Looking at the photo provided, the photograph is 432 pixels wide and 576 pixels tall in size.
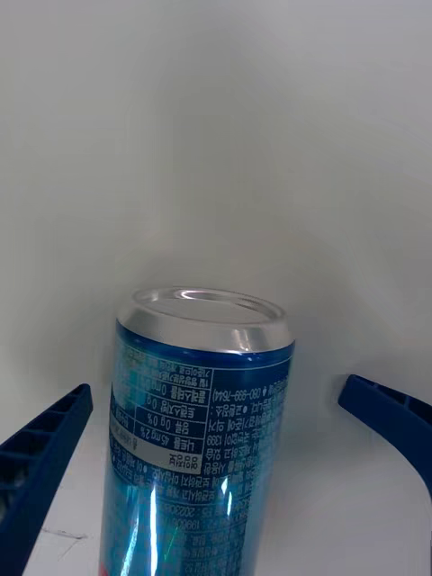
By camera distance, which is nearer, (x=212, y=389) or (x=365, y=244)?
(x=212, y=389)

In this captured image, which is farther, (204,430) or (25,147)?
(25,147)

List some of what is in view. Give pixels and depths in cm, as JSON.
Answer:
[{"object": "can", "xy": [199, 431], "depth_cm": 8.5}]

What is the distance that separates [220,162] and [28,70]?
84 mm

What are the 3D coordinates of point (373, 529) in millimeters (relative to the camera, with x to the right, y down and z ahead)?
(63, 93, 136)

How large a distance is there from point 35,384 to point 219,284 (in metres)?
0.10

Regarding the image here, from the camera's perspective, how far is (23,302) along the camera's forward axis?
151mm

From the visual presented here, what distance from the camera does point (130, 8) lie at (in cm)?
12.4

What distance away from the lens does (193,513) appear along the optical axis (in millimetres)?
90

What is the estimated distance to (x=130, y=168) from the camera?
0.435 ft

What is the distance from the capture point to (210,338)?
0.08 metres

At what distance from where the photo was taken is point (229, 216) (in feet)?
0.42

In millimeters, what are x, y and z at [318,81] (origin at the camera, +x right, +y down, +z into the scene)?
(35, -69, 116)

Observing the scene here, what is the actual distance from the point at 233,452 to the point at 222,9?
0.14 m

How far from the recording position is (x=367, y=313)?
124mm

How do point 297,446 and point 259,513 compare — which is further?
point 297,446

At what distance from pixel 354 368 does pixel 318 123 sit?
3.40 inches

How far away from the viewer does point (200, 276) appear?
0.13m
